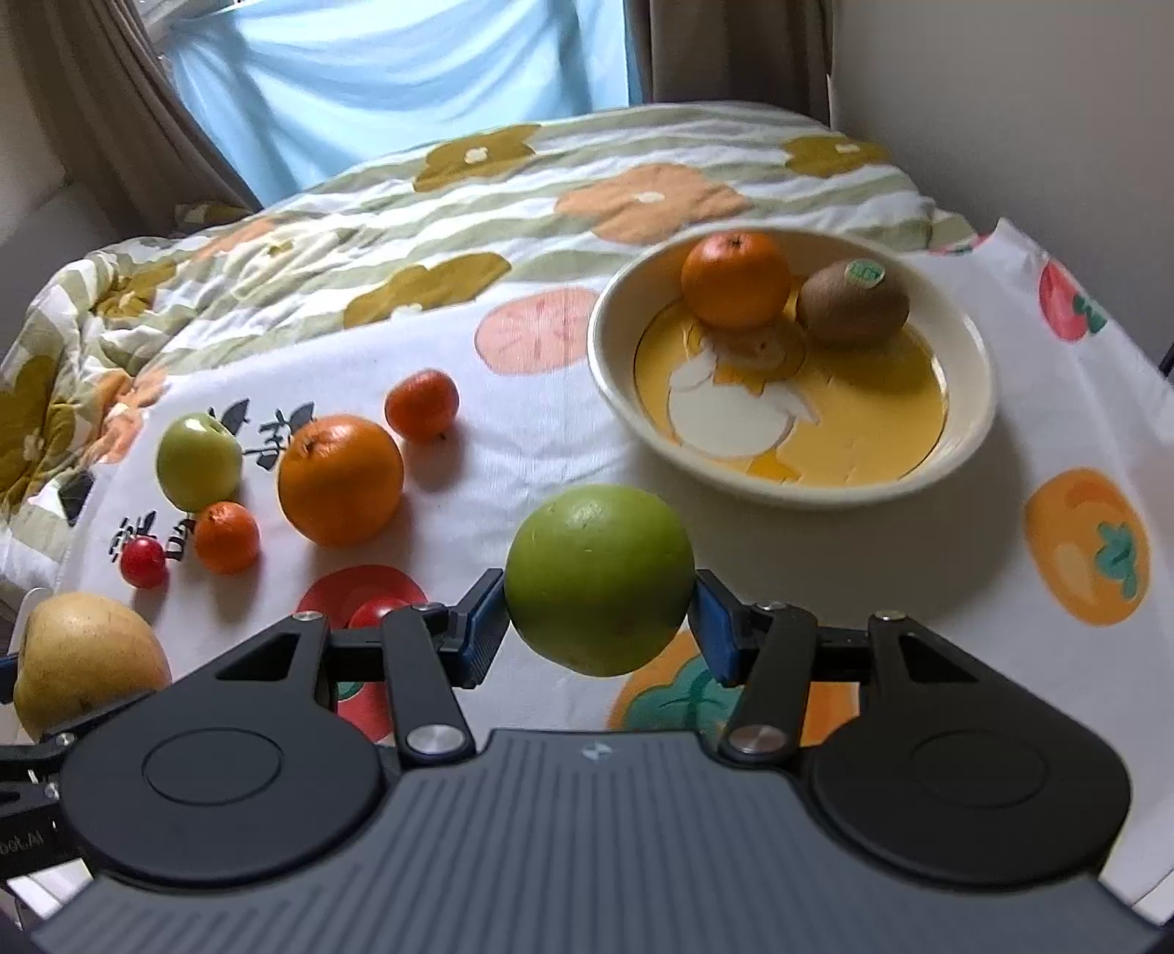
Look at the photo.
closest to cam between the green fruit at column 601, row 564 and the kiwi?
the green fruit
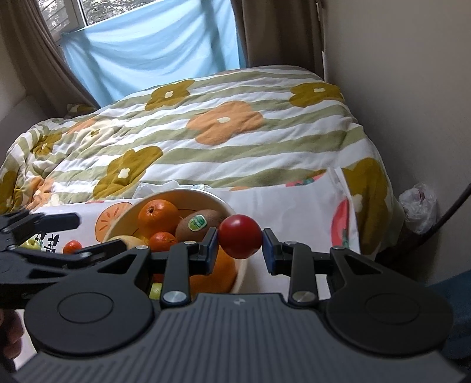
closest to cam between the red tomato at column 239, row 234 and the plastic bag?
the red tomato
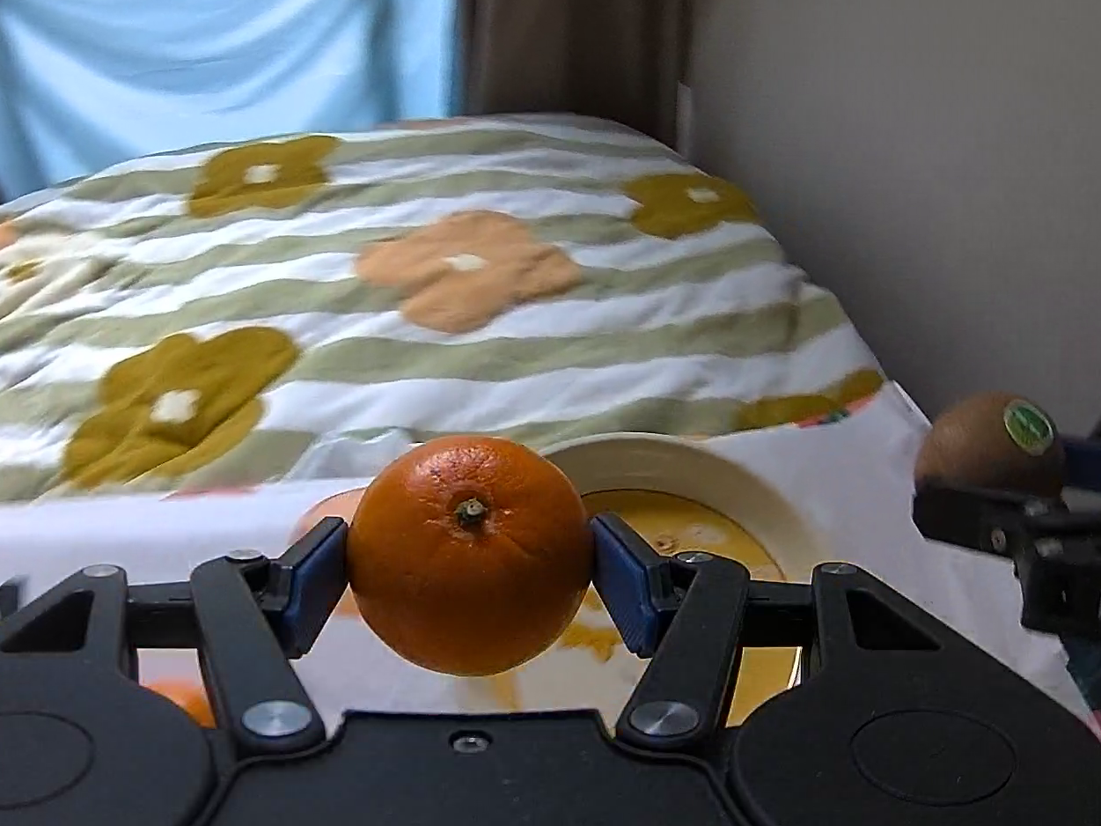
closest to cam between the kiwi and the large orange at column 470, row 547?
the large orange
